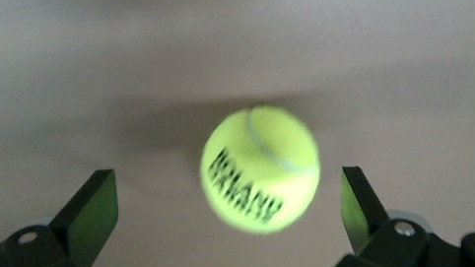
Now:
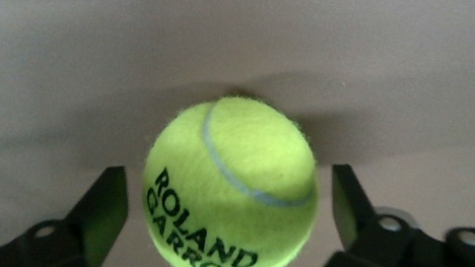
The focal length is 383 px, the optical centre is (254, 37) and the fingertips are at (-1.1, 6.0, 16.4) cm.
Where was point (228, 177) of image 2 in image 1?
[266, 152]
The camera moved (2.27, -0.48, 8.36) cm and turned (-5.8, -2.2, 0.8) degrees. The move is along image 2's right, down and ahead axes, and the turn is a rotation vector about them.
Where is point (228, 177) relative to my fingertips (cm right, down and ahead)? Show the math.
Same point in image 1: (266, 152)
Lens distortion: small
With the camera's turn undone = (266, 152) rotated by (5.8, 2.2, -0.8) degrees = (282, 111)
Disparity in y = 111 - 177 = -66 px
Pixels from centre = 111 - 37 = 74 px
Depth = (focal length * move down - pixels from centre * move ahead) / disparity = (383 * (-0.48) - 74 * 8.36) / (-66) = (-183.84 - 618.64) / (-66) = -802.48 / (-66) = 12.2 cm
Right of the camera = (x - centre x) * depth / focal length = (228 - 254) * 12.2 / 383 = -0.8 cm
Down from the camera = (y - centre y) * depth / focal length = (177 - 37) * 12.2 / 383 = 4.5 cm
Offset = (right, down, depth) - fingertips = (-0.8, 4.5, 12.2) - (-1.1, 6.0, 16.4) = (0.3, -1.5, -4.2) cm
Between the fingers? no
